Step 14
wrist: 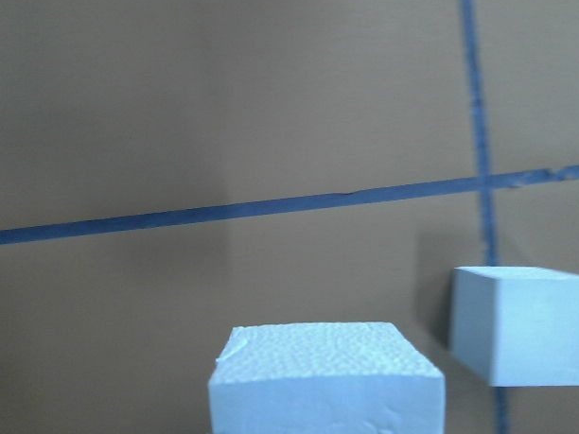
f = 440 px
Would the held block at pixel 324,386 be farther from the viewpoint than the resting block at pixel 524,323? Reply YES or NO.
NO
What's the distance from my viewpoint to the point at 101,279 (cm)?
About 30.3 centimetres
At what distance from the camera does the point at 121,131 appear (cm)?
About 30.3 centimetres
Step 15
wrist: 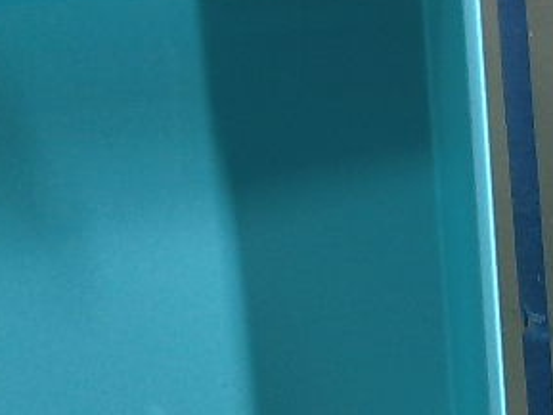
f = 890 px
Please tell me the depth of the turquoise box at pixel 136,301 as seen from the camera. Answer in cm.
About 32.5 centimetres
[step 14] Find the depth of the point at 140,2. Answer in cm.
About 30.2 centimetres
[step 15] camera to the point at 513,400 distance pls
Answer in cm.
About 30.6 centimetres
